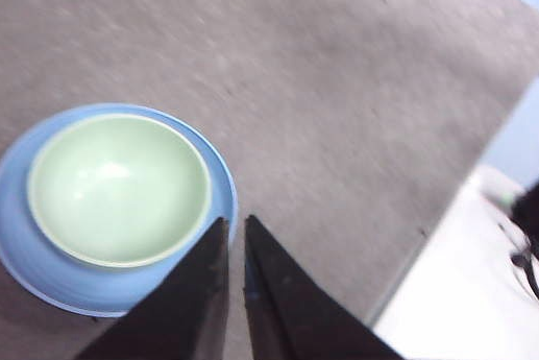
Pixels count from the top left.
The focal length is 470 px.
<question>Does moving the blue plate at (70,284) to the image centre require decreasing its x-coordinate?</question>
<answer>no</answer>
<question>Someone directly behind the camera, looking where it looks, wants to face the green bowl at (119,185). Should they turn left or right?</question>
<answer>left</answer>
<question>After a quarter turn to the left, which edge would the green bowl at (119,185) be closer to, the top or bottom?</question>
<answer>bottom</answer>
